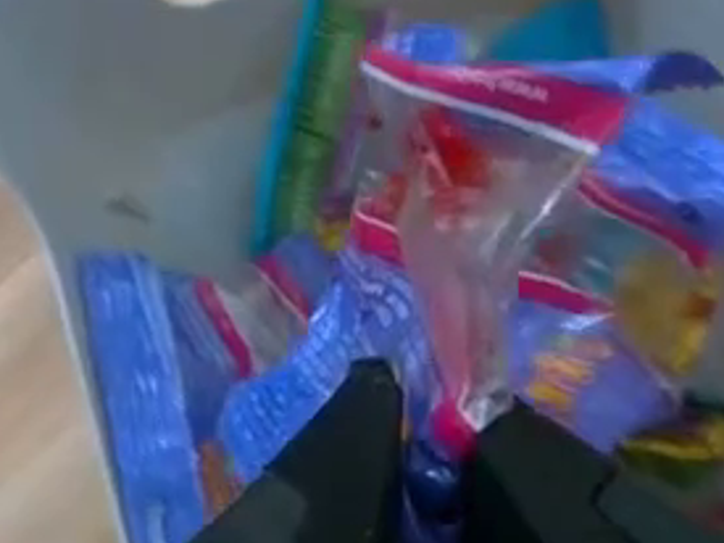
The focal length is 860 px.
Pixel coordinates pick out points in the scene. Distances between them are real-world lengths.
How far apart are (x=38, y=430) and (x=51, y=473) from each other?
0.011 m

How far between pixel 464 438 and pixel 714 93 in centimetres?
10.4

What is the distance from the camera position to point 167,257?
214 mm

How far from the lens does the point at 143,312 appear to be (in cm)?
17.5

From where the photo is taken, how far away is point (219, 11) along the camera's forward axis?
181 millimetres

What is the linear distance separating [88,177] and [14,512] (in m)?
0.091

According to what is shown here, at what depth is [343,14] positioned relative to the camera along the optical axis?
7.57 inches

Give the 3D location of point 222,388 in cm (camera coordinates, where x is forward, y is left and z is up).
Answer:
(17.3, 2.8, -2.4)

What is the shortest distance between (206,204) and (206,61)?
1.58 inches

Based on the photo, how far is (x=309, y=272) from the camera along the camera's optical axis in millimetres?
197

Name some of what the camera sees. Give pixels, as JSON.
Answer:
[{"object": "mixed-wrapper candy", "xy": [501, 217]}]

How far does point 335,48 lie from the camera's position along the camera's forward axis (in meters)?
0.194

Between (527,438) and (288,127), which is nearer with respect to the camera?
(527,438)

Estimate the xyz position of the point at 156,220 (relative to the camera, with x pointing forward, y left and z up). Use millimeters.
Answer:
(213, 52, 13)

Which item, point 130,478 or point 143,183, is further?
point 143,183

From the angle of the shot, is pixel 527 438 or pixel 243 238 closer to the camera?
pixel 527 438

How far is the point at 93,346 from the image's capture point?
0.170 metres

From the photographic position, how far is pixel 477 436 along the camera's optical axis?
0.275ft
